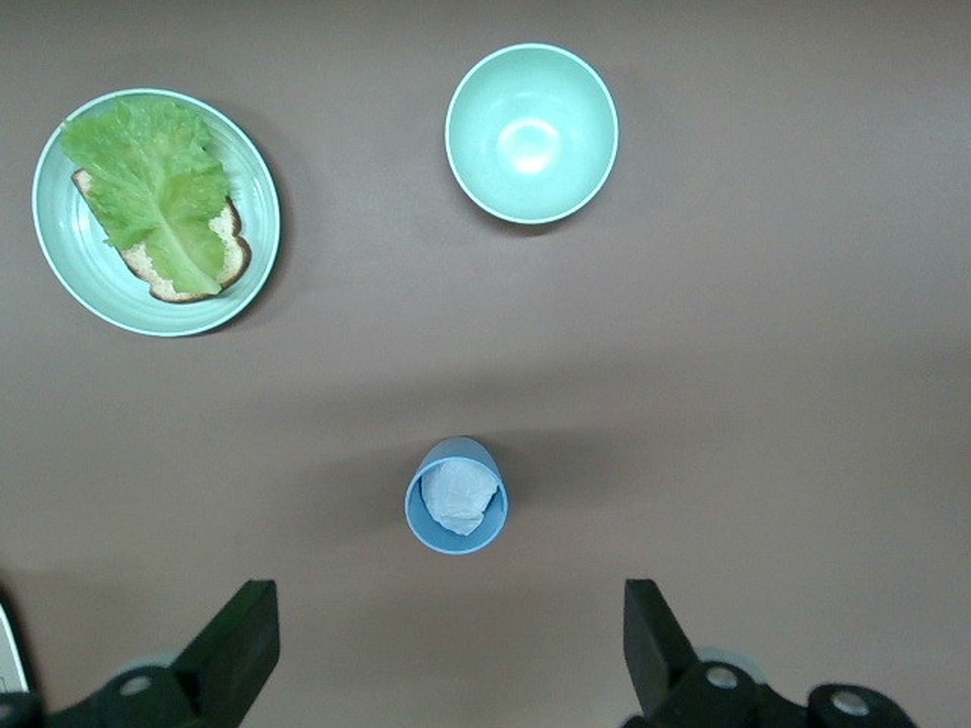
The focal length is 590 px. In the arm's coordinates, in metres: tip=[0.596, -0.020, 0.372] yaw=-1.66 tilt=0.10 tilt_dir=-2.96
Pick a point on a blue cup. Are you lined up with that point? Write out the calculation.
Blue cup: pixel (433, 534)
Spot straight below the gripper: (467, 362)
Error right in the picture ≈ -0.032 m
Error up in the picture ≈ -0.128 m
Picture right, in the arm's axes = (cos(yaw), sin(yaw)) = (cos(-1.66), sin(-1.66)) = (-0.089, -0.996)
Picture up, in the arm's axes = (-sin(yaw), cos(yaw)) = (0.996, -0.089)
Move = error right × picture right + error up × picture up = -0.032 × (-0.089, -0.996) + (-0.128) × (0.996, -0.089) = (-0.125, 0.043) m
Goal = tip + move = (0.596, -0.020) + (-0.125, 0.043) = (0.471, 0.023) m
Distance to move = √((-0.125)² + 0.043²) = 0.132 m
Lined up (within 0.02 m)? 0.132 ≥ 0.02, so no
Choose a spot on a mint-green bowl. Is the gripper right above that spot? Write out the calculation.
Mint-green bowl: pixel (531, 122)
Spot straight below the gripper: (467, 362)
Error right in the picture ≈ 0.058 m
Error up in the picture ≈ 0.205 m
Picture right, in the arm's axes = (cos(yaw), sin(yaw)) = (cos(-1.66), sin(-1.66)) = (-0.089, -0.996)
Picture up, in the arm's axes = (-sin(yaw), cos(yaw)) = (0.996, -0.089)
Move = error right × picture right + error up × picture up = 0.058 × (-0.089, -0.996) + 0.205 × (0.996, -0.089) = (0.199, -0.076) m
Goal = tip + move = (0.596, -0.020) + (0.199, -0.076) = (0.795, -0.096) m
Distance to move = √(0.199² + (-0.076)²) = 0.213 m
Lined up (within 0.02 m)? 0.213 ≥ 0.02, so no
